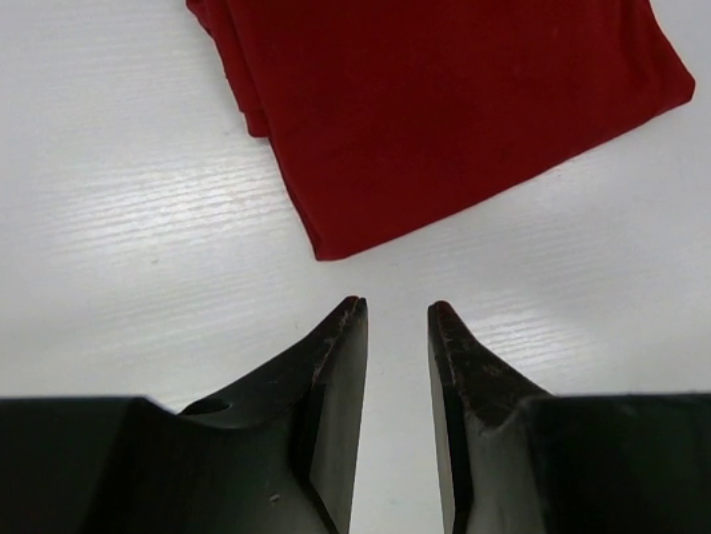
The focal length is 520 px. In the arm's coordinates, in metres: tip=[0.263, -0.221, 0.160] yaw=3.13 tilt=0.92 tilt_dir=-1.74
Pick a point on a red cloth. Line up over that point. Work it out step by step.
Red cloth: pixel (431, 64)
Where the gripper would land: (358, 284)
Gap right in the picture ~ 0.038 m
Gap up in the picture ~ 0.117 m
Picture right, in the arm's axes = (cos(yaw), sin(yaw)) = (cos(3.13), sin(3.13)) = (-1.000, 0.012)
Picture up, in the arm's axes = (-sin(yaw), cos(yaw)) = (-0.012, -1.000)
Move = gap right * picture right + gap up * picture up = 0.038 * (-1.000, 0.012) + 0.117 * (-0.012, -1.000) = (-0.039, -0.117) m
Goal = tip + move = (0.263, -0.221) + (-0.039, -0.117) = (0.224, -0.338) m
Length of the move = sqrt((-0.039)**2 + (-0.117)**2) = 0.123 m
Lined up before the move (within 0.02 m)? 0.123 >= 0.02, so no
